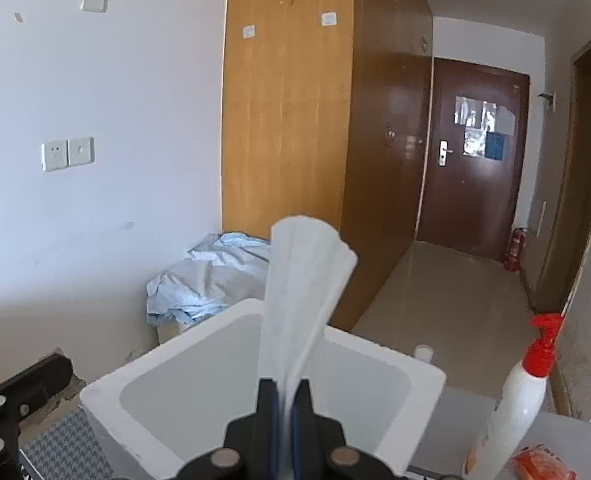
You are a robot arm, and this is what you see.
Q1. Verify: the spot at pixel (305, 201) has smaller depth from the camera than the spot at pixel (133, 33).
1: Yes
2: No
A1. 2

Q2. what depth is the spot at pixel (553, 130) at
1: 234.6 cm
2: 108.9 cm
A2. 1

Q3. Need to know the nearer one: the spot at pixel (367, 432) or the spot at pixel (104, 141).
1: the spot at pixel (367, 432)
2: the spot at pixel (104, 141)
A3. 1

Q4. quick check: the spot at pixel (66, 230) or the spot at pixel (197, 176) closer to cam?
1: the spot at pixel (197, 176)
2: the spot at pixel (66, 230)
A4. 2

Q5. So how far is the spot at pixel (104, 141) from the spot at pixel (367, 432)?
1: 190.2 cm
2: 113.4 cm
A5. 2

